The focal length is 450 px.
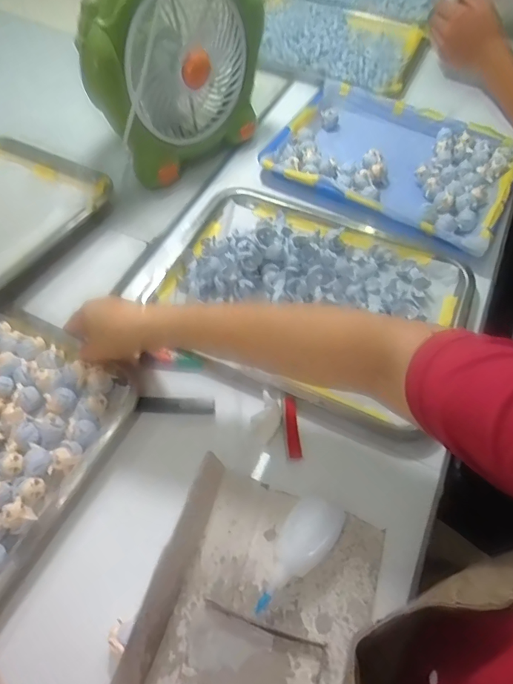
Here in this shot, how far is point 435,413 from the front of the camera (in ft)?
0.995

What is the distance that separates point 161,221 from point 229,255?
13.8cm

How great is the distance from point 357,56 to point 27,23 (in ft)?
2.007

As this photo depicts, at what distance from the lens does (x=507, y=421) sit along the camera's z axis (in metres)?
0.261

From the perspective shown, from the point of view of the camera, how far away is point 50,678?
14.94 inches

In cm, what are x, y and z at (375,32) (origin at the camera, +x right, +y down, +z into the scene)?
(23.3, -60.5, 88.3)

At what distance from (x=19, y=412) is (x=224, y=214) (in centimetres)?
35.2

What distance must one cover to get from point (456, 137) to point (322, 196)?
0.792 ft

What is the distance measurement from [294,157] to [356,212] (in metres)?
0.122

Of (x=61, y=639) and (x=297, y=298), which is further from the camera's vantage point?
(x=297, y=298)

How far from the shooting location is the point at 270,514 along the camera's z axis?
1.356ft

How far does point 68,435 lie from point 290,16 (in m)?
0.835

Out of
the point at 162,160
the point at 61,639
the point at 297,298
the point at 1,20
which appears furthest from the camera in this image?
the point at 1,20

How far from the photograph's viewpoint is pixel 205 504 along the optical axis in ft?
1.304

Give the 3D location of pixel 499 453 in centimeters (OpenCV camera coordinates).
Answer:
(14.2, 6.5, 26.5)

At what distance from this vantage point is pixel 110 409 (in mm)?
449

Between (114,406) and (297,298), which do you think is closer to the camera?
(114,406)

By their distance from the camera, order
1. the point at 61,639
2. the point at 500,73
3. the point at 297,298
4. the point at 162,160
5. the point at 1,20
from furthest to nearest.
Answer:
the point at 1,20 > the point at 500,73 > the point at 162,160 > the point at 297,298 > the point at 61,639

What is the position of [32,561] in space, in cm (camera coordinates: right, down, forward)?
(-19.3, 18.9, 38.8)

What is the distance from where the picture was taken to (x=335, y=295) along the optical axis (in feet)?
1.767

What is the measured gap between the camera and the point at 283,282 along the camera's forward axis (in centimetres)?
53.3

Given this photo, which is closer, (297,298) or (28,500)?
(28,500)

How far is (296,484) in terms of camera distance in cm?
42.9
